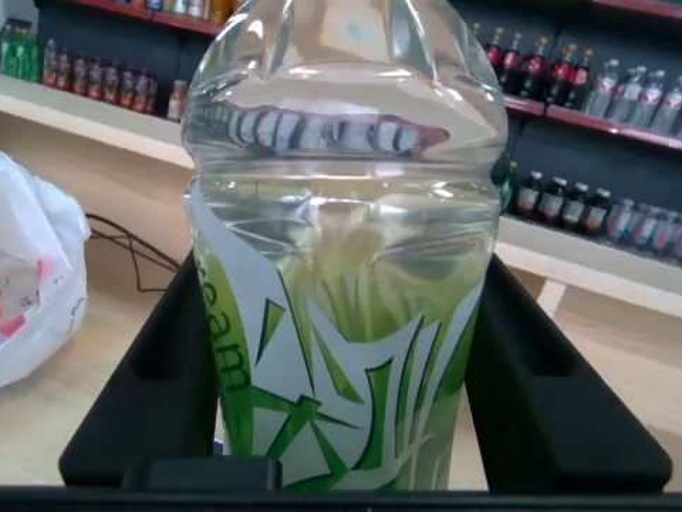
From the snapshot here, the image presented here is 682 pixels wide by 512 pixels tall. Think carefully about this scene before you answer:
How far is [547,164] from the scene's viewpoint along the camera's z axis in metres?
1.824

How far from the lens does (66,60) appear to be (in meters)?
1.699

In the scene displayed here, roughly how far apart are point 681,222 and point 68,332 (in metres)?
1.857

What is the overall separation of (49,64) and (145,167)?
5.117ft

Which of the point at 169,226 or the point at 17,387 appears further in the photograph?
the point at 169,226

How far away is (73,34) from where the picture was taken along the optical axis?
1832mm

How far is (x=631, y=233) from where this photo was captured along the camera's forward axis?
5.449 feet

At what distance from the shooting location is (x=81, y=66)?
171.0cm

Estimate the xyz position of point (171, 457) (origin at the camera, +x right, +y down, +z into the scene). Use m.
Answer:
(-0.023, 0.027, 0.061)

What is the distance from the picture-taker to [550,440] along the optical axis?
7.0 centimetres

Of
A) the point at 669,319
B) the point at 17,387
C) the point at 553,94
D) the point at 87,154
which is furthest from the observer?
the point at 553,94

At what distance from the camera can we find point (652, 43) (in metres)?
1.606

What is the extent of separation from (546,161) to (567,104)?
0.227 meters

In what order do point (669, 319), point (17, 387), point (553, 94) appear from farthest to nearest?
point (553, 94) → point (669, 319) → point (17, 387)

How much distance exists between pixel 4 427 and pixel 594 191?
74.80 inches

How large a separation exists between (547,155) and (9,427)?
1890 millimetres

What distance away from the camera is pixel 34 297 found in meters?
0.415

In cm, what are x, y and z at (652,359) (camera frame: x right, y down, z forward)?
(33.1, 11.0, 51.8)

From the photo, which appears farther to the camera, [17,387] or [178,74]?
[178,74]

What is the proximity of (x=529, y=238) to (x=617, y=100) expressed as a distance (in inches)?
57.45

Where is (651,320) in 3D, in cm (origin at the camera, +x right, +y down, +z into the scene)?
(32.1, 6.7, 50.5)

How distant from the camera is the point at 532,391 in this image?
0.257ft

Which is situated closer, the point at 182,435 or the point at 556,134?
the point at 182,435
